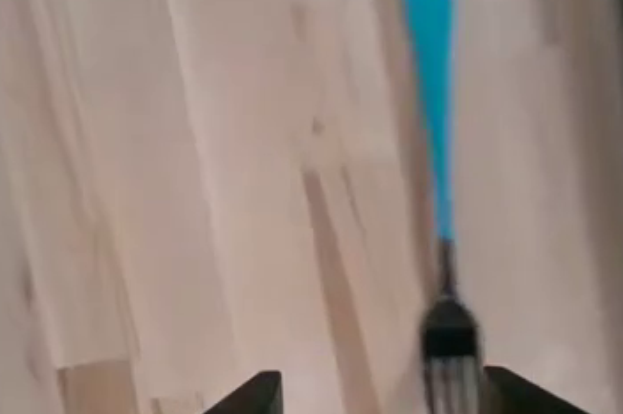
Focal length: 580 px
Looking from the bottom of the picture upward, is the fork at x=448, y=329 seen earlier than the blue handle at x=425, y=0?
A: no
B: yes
B: yes

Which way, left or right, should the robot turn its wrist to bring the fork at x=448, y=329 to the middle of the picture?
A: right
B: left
A: right

